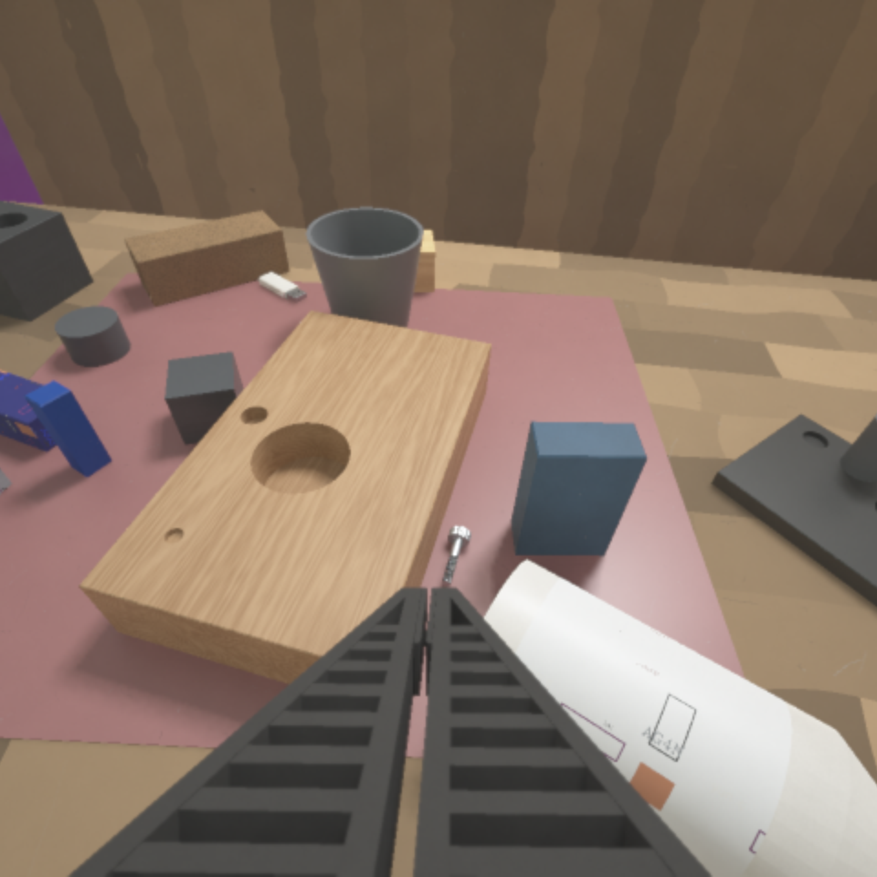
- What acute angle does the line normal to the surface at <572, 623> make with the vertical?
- 7 degrees
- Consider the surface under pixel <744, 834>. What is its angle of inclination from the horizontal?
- 44 degrees
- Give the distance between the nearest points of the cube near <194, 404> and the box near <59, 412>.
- 4cm
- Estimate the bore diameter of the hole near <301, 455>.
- 5cm
